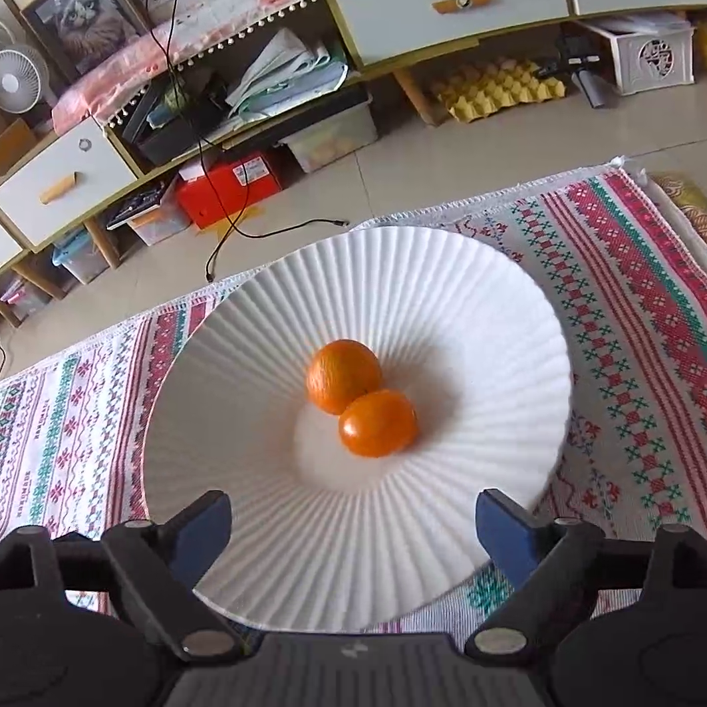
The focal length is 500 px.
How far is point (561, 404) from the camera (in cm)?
17.5
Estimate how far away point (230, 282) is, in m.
0.354
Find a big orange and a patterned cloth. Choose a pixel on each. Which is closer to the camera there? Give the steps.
Big orange: pixel (344, 370), depth ≈ 22.9 cm
Patterned cloth: pixel (684, 427), depth ≈ 18.4 cm
Comparison: 18.4 < 22.9
Answer: patterned cloth
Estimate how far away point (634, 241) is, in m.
0.246
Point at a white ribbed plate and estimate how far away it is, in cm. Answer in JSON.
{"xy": [340, 541], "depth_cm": 20.3}
